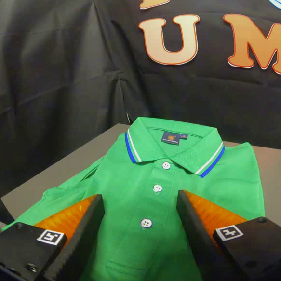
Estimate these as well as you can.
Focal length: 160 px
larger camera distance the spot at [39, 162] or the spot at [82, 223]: the spot at [39, 162]
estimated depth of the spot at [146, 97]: 92cm
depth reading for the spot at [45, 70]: 50cm
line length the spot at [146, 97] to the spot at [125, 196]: 85cm
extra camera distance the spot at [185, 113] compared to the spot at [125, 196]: 68cm
